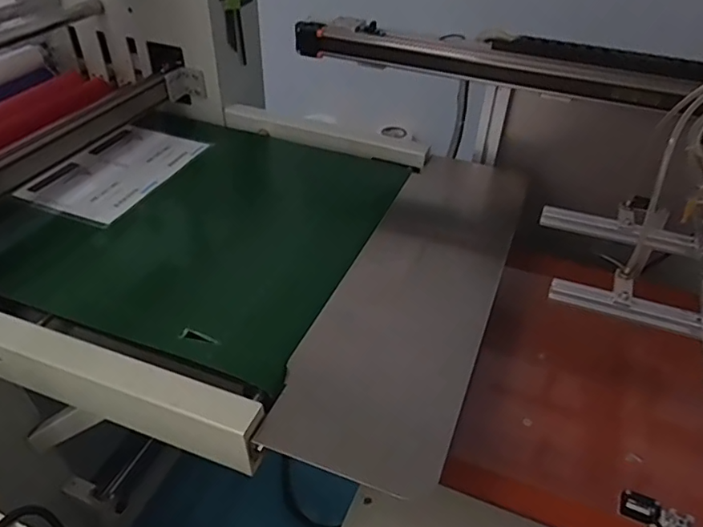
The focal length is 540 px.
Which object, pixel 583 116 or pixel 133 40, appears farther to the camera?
pixel 133 40

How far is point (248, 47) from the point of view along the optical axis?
3.725 feet

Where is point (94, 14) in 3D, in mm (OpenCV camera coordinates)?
(-510, -491, 1080)

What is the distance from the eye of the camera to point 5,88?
1131mm

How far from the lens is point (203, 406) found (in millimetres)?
518

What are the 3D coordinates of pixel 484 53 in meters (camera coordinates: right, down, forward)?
(0.218, -0.343, 0.893)

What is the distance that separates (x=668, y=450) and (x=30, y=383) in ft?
2.742

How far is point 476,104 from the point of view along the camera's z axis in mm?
980

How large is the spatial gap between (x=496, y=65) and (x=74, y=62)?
0.896m

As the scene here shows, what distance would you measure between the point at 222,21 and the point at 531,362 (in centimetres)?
86.2

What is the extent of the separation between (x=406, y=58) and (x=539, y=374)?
609 mm

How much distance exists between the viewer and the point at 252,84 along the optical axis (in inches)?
46.44

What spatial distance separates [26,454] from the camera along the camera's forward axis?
87.4cm

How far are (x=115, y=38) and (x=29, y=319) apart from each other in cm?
70.1

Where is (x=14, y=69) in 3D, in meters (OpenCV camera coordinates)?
(-0.700, -0.402, 1.126)

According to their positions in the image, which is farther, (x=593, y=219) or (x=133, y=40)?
(x=133, y=40)

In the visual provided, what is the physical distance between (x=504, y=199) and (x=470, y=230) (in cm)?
10.2

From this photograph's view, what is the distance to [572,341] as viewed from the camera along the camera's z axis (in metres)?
0.917

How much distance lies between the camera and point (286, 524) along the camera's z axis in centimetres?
120.4

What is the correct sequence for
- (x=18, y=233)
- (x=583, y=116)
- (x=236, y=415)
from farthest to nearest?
(x=583, y=116), (x=18, y=233), (x=236, y=415)

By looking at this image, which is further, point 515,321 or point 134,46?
point 134,46

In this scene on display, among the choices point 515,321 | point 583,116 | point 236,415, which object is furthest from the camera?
point 515,321

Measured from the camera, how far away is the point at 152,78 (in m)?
1.044
